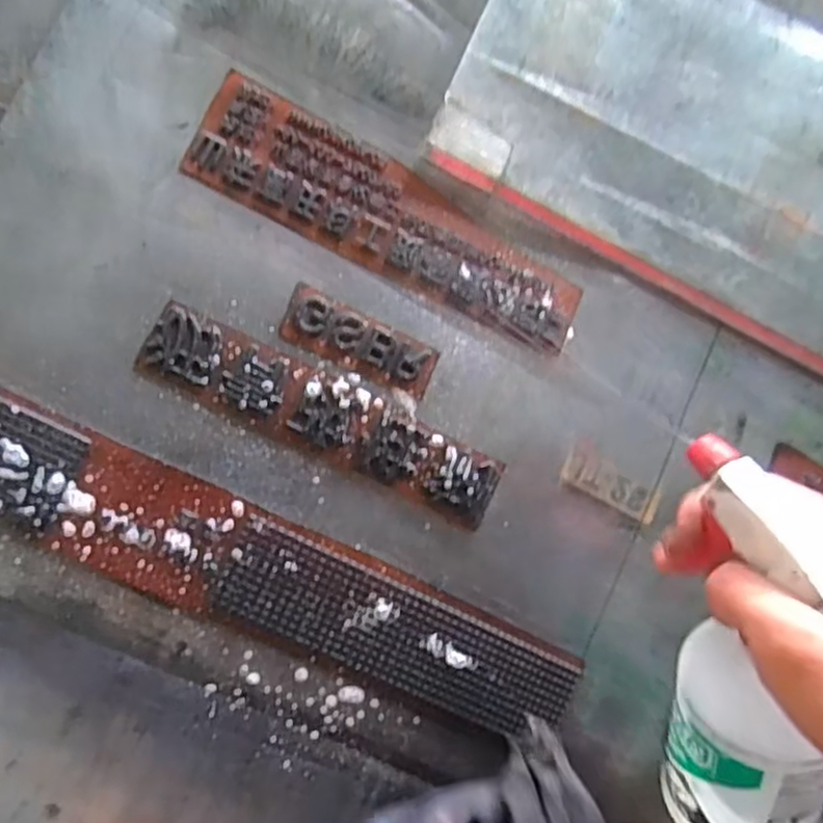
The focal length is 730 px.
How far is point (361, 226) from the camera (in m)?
0.412
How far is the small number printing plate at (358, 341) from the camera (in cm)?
40.7
